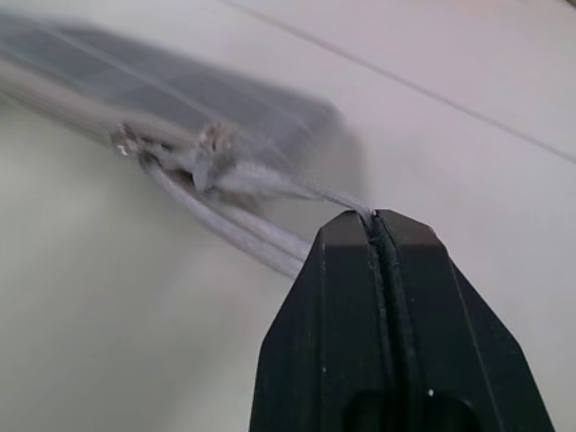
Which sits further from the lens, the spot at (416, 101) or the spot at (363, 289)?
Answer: The spot at (416, 101).
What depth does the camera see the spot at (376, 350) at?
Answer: 6.1 cm.
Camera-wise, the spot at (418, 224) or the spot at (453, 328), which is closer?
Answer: The spot at (453, 328).
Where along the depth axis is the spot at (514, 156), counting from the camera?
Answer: 24.8 cm.
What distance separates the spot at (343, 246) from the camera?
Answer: 7.8 cm.
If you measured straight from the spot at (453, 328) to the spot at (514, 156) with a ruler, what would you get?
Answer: 20.9 cm.
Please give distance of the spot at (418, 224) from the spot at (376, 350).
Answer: 3.0 cm.
